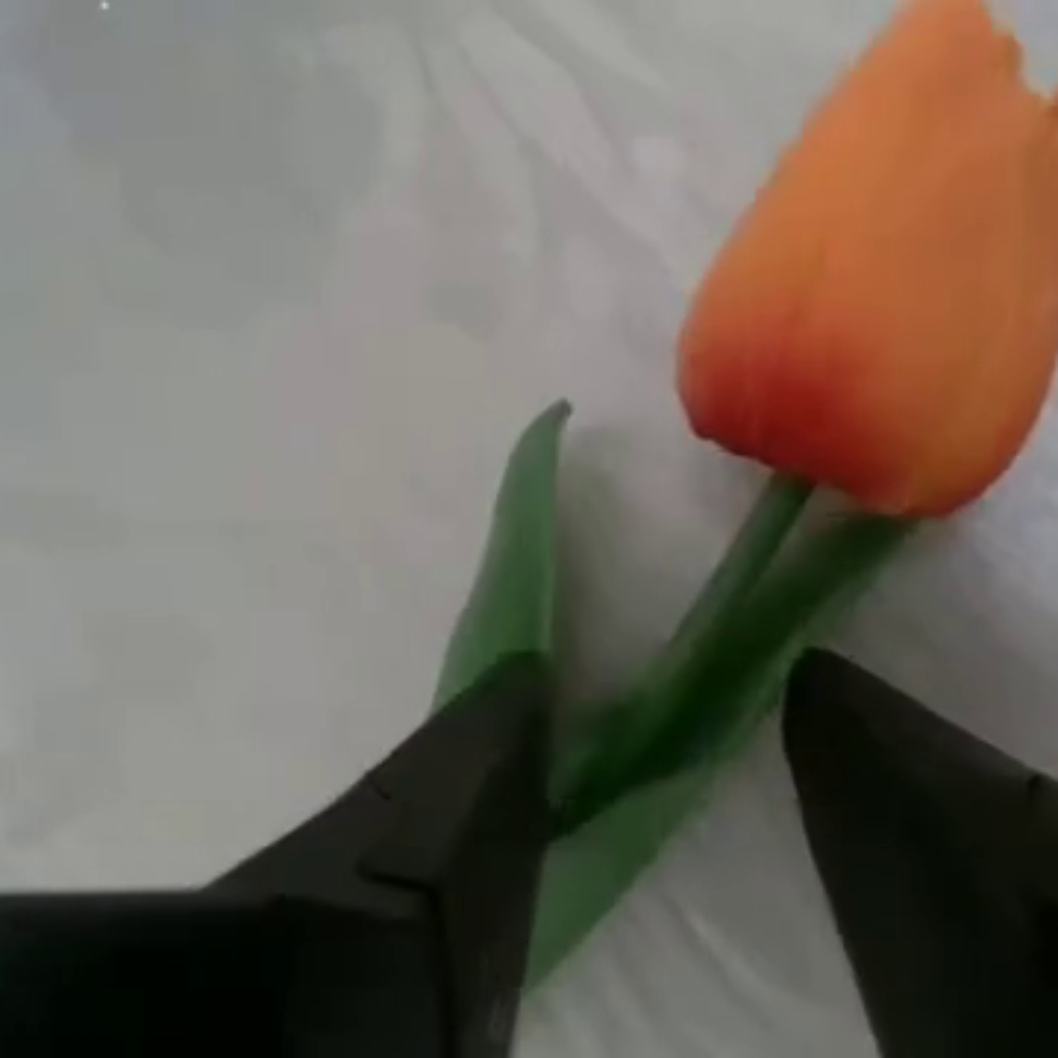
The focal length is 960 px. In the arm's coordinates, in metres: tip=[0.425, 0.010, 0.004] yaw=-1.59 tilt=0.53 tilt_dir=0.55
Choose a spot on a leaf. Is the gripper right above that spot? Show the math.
Leaf: pixel (504, 621)
Where the gripper would land: (672, 697)
Gap right in the image ≈ -0.020 m
Gap up in the image ≈ 0.009 m
Image right, in the arm's axes = (cos(yaw), sin(yaw)) = (cos(-1.59), sin(-1.59)) = (-0.019, -1.000)
Image up, in the arm's axes = (-sin(yaw), cos(yaw)) = (1.000, -0.019)
Move = gap right × image right + gap up × image up = -0.020 × (-0.019, -1.000) + 0.009 × (1.000, -0.019) = (0.009, 0.020) m
Target = tip + move = (0.425, 0.010) + (0.009, 0.020) = (0.434, 0.030) m
Length of the move = √(0.009² + 0.020²) = 0.022 m
Lined up (within 0.02 m)? 0.022 ≥ 0.02, so no
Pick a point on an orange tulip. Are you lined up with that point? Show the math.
Orange tulip: pixel (871, 339)
Where the gripper would land: (672, 697)
Gap right in the image ≈ 0.022 m
Gap up in the image ≈ 0.030 m
Image right, in the arm's axes = (cos(yaw), sin(yaw)) = (cos(-1.59), sin(-1.59)) = (-0.019, -1.000)
Image up, in the arm's axes = (-sin(yaw), cos(yaw)) = (1.000, -0.019)
Move = gap right × image right + gap up × image up = 0.022 × (-0.019, -1.000) + 0.030 × (1.000, -0.019) = (0.030, -0.023) m
Target = tip + move = (0.425, 0.010) + (0.030, -0.023) = (0.455, -0.013) m
Length of the move = √(0.030² + (-0.023)²) = 0.038 m
Lined up (within 0.02 m)? 0.038 ≥ 0.02, so no
